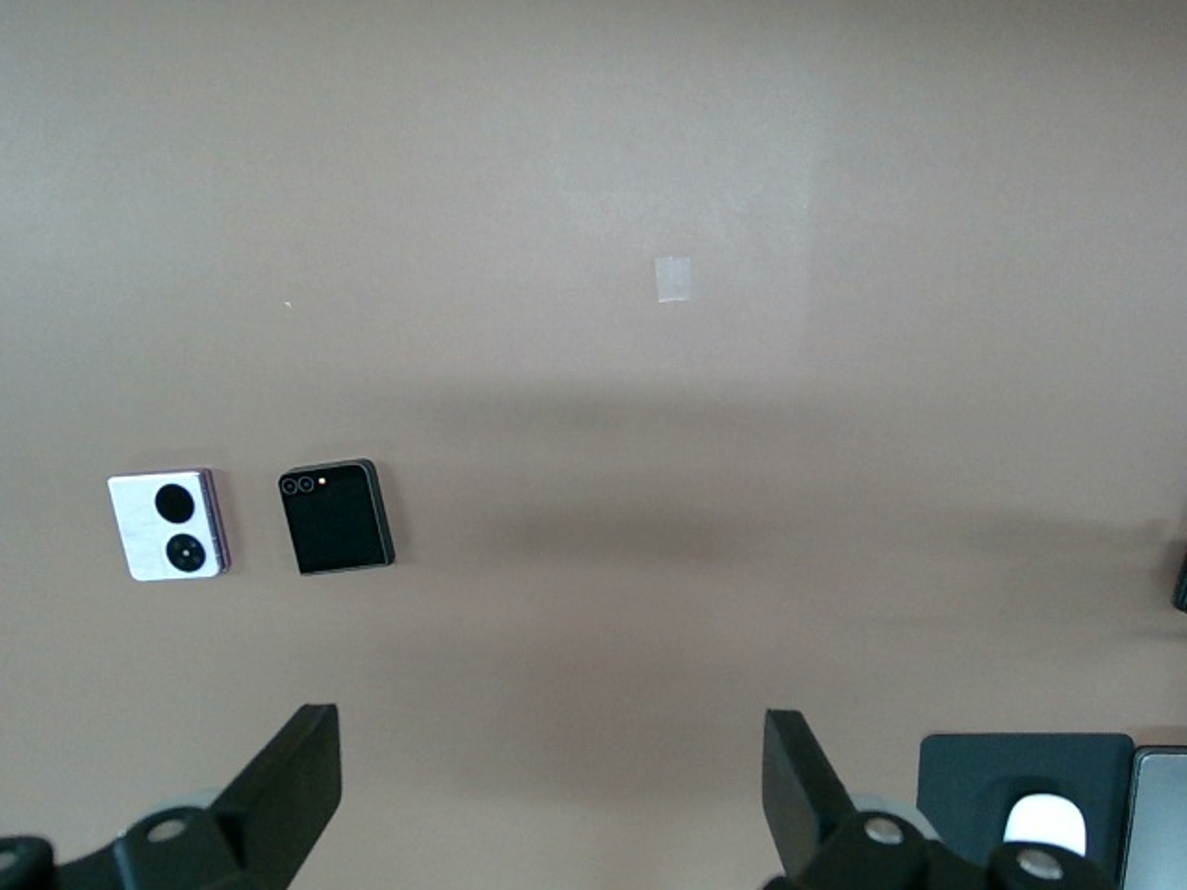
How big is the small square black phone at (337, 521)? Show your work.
Real size ≈ 8.5 cm
Endpoints: (324, 464), (348, 570)
Size in the image = √((348 - 324)² + (570 - 464)²) = 109 px
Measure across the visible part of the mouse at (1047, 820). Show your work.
Real size ≈ 5.8 cm
Endpoints: (1010, 813), (1086, 828)
Size in the image = √((1086 - 1010)² + (828 - 813)²) = 77 px
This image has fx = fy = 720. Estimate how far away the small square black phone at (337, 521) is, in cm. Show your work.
Distance = focal length × real size / size in the image = 720 × 8.5 / 109 = 56.1 cm
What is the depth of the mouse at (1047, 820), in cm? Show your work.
Distance = focal length × real size / size in the image = 720 × 5.8 / 77 = 54.2 cm
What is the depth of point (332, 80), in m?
0.481
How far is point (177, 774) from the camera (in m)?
0.616
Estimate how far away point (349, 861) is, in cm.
62.5
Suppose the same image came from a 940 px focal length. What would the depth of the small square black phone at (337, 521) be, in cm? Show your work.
Distance = focal length × real size / size in the image = 940 × 8.5 / 109 = 73.3 cm
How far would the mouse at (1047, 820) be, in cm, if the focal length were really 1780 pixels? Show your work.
Distance = focal length × real size / size in the image = 1780 × 5.8 / 77 = 134.1 cm
